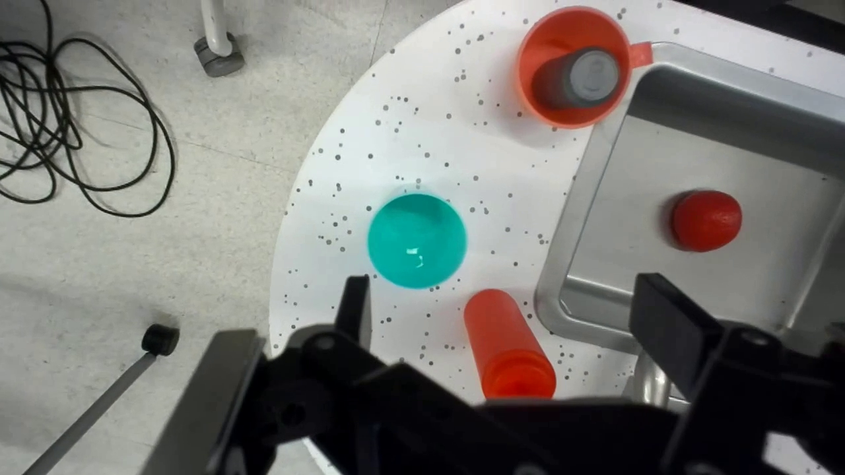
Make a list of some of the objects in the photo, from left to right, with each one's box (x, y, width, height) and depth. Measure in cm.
- black cable: [0, 0, 176, 218], 80.4 cm
- gray cylindrical object: [23, 352, 133, 123], 73.8 cm
- teal bowl: [368, 193, 99, 95], 23.6 cm
- orange cup: [464, 289, 92, 109], 22.1 cm
- orange cup: [516, 7, 137, 122], 23.9 cm
- gray cylindrical object: [532, 48, 89, 62], 22.3 cm
- metal tray: [535, 44, 310, 309], 34.6 cm
- red tomato: [671, 191, 71, 61], 34.1 cm

